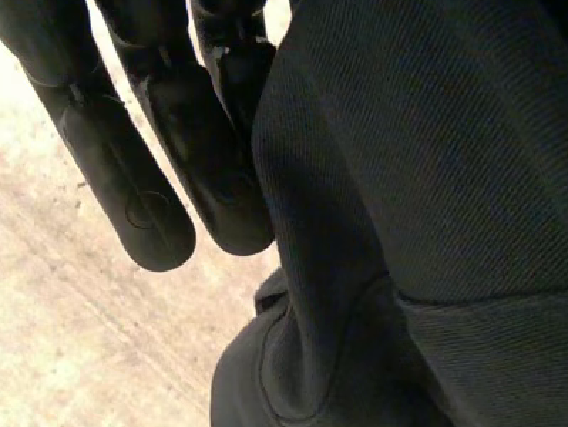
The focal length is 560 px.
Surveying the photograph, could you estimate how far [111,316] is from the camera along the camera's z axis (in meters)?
0.590

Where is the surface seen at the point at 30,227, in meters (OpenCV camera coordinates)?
(-0.264, 0.015, 0.594)

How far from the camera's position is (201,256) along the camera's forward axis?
2.117 feet

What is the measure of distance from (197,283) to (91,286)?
112 mm

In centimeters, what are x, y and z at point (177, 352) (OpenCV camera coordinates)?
(-11.5, 15.1, 59.9)

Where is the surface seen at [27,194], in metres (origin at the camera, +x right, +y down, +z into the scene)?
(-0.271, -0.019, 0.605)

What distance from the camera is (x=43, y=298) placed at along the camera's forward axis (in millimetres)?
574

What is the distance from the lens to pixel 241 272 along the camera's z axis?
0.655 metres

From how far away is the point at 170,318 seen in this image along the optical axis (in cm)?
61.0

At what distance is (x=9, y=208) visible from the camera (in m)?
0.594

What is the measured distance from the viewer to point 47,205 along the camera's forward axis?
1.995 ft

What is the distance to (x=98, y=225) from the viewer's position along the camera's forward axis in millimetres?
619

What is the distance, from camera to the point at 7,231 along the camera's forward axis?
1.921 ft
